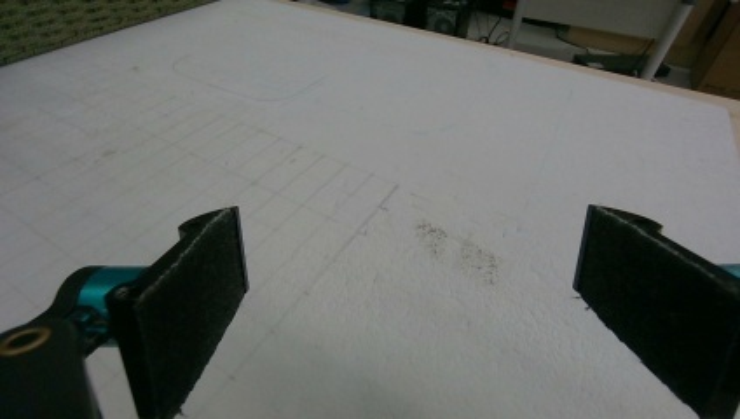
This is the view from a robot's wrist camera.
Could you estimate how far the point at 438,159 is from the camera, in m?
Around 0.264 m.
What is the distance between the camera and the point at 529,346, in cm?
Around 16.5 cm.
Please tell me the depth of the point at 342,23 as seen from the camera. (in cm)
Around 47.0 cm.
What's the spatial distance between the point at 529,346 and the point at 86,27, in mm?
Around 508 mm.
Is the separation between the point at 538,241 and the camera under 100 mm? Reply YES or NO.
NO.
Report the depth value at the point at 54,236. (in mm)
Around 203 mm.
